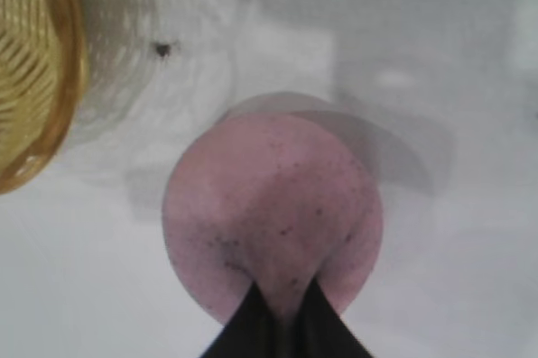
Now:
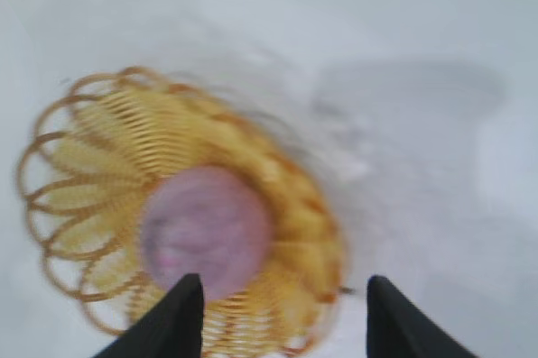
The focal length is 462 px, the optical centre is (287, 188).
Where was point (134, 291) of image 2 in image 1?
out of view
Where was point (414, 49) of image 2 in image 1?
out of view
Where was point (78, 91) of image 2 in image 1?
out of view
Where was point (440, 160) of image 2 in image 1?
out of view
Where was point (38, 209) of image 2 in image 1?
out of view
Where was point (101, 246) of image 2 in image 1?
out of view
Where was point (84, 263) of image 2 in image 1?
out of view
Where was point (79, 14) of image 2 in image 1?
out of view
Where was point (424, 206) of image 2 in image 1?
out of view
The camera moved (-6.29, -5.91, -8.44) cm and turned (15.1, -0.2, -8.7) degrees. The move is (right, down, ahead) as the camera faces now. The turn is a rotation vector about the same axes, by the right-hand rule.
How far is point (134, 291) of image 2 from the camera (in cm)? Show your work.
Same point in image 1: out of view, so can't triangulate
Depth by eye ≈ 25.0 cm
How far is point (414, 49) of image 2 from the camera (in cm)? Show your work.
Same point in image 1: out of view, so can't triangulate
Depth by eye ≈ 20.8 cm
